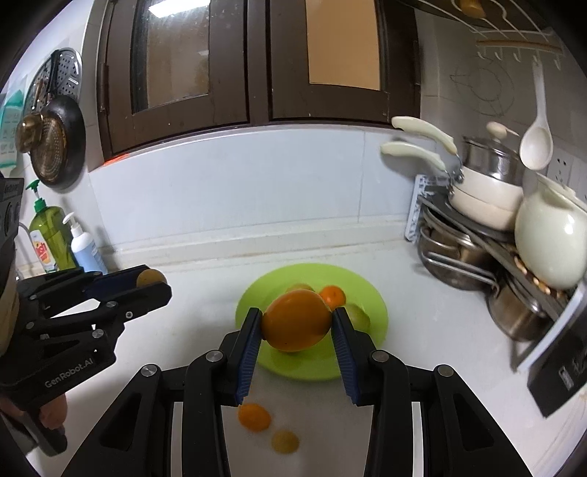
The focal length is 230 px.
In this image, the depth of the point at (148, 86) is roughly 31.0 centimetres.
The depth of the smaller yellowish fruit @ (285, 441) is 16.5 centimetres.
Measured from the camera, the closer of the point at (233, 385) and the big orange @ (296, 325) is the point at (233, 385).
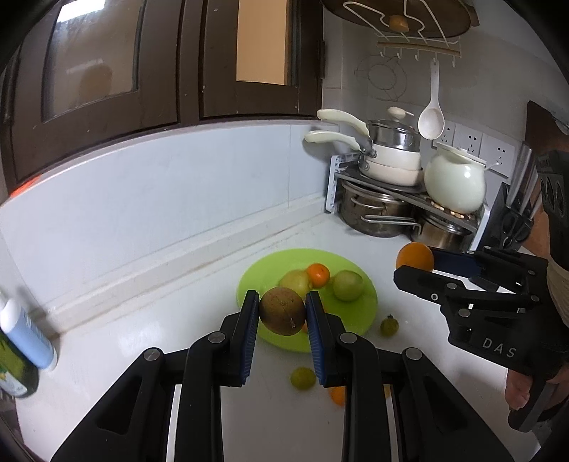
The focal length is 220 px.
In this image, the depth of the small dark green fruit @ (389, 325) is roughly 27.1 centimetres.
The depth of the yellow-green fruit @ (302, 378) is 21.2 centimetres.
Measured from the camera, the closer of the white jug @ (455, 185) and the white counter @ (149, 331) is the white counter.
